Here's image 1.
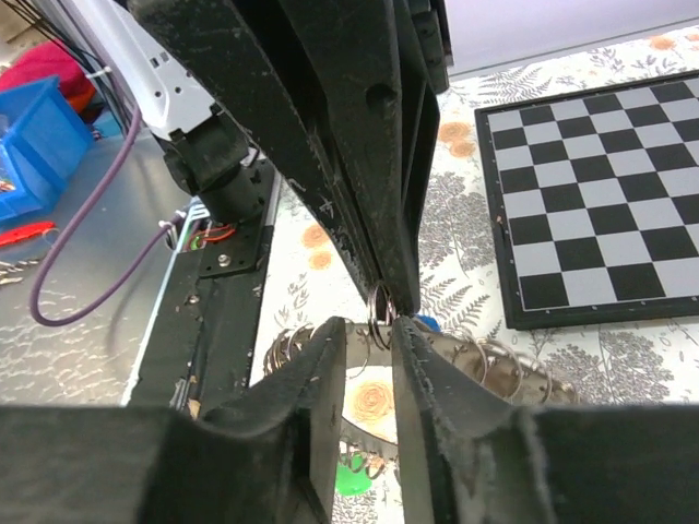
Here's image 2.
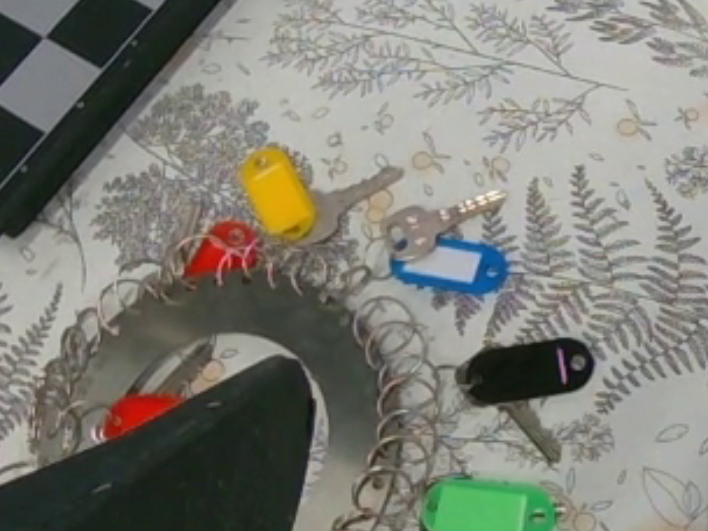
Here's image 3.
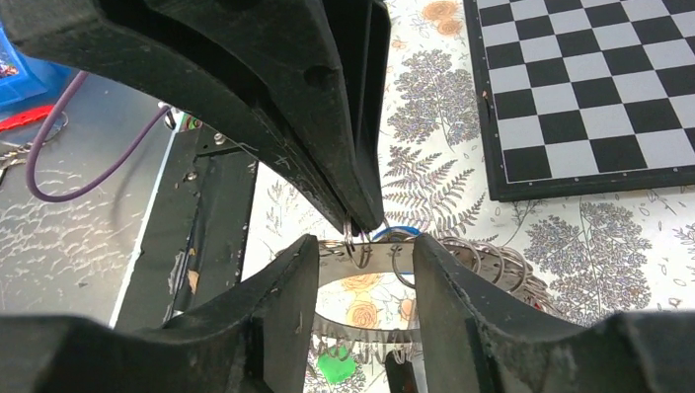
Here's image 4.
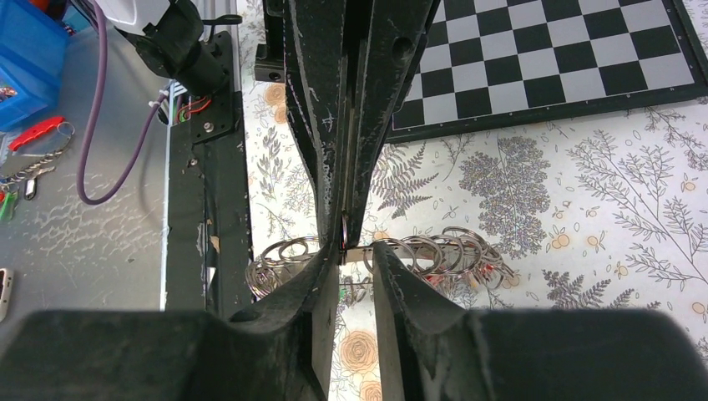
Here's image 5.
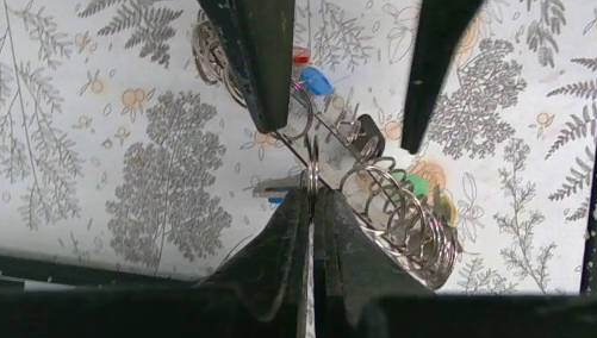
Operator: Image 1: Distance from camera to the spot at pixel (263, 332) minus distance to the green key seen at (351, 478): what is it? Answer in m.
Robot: 0.120m
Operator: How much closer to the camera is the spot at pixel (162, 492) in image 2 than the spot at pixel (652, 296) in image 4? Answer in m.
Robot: 0.194m
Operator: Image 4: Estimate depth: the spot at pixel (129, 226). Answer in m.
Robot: 0.502m
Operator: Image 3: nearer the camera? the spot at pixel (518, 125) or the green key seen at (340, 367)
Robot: the green key seen at (340, 367)
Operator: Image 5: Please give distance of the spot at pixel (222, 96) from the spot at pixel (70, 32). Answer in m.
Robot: 0.114m
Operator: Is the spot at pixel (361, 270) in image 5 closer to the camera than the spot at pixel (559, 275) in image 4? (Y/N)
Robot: Y
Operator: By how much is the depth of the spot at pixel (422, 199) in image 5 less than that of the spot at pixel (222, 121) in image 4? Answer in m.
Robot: 0.157m
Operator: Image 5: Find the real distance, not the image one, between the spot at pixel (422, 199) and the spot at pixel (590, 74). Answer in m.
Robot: 0.142m
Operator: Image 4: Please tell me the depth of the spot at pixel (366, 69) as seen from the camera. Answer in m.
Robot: 0.127m
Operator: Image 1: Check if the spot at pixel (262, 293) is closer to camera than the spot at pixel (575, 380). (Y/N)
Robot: N
